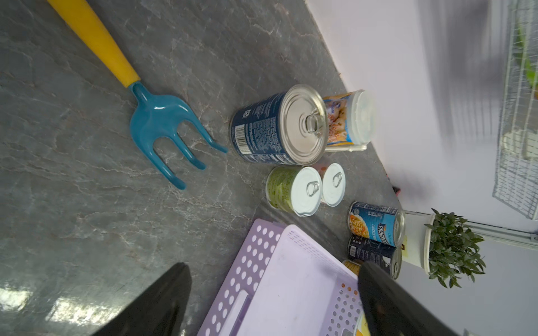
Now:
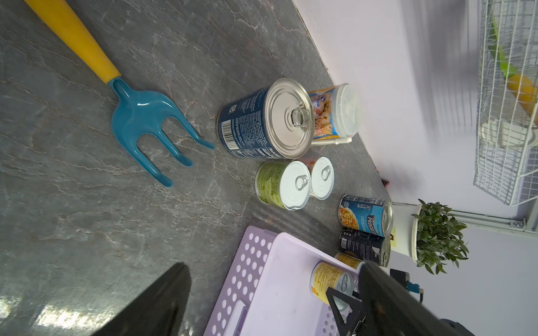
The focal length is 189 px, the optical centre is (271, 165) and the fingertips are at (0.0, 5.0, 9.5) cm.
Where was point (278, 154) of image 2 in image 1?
[291, 160]
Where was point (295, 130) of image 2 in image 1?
[309, 137]
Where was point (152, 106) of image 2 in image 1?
[169, 109]
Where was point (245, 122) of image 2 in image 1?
[259, 127]
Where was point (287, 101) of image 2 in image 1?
[302, 107]
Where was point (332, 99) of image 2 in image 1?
[347, 106]
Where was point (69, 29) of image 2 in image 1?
[93, 35]
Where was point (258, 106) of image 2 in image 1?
[273, 112]
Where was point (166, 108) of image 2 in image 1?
[181, 112]
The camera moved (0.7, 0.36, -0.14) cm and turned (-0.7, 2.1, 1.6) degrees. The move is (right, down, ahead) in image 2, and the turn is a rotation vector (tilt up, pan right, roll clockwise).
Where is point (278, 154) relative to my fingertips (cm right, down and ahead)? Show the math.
In image 1: (291, 160)
Lens distortion: small
Corrected for the turn = (291, 160) rotated by (0.7, -2.1, -1.6) degrees = (284, 157)
Shift in x = 284 - 278 = 6 px, too small to triangulate
Depth by eye ≈ 21.1 cm
Right of the camera = (x - centre x) * depth / focal length = (278 - 271) * 21.1 / 189 = 0.8 cm
Down from the camera = (y - centre y) * depth / focal length = (154 - 165) * 21.1 / 189 = -1.2 cm
Offset = (right, down, depth) - fingertips = (0.8, -1.2, 21.1) - (0.0, 5.0, 9.5) = (0.8, -6.2, 11.6) cm
Between the fingers? no
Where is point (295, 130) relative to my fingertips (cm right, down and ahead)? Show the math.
In image 1: (309, 137)
Lens distortion: small
Corrected for the turn = (309, 137) rotated by (0.7, -2.1, -1.6) degrees = (301, 134)
Shift in x = 301 - 295 = 6 px, too small to triangulate
Depth by eye ≈ 22.7 cm
Right of the camera ≈ 2.9 cm
Down from the camera ≈ -3.9 cm
Offset = (right, down, depth) - fingertips = (2.9, -3.9, 22.7) - (0.0, 5.0, 9.5) = (2.9, -8.9, 13.2) cm
Between the fingers? no
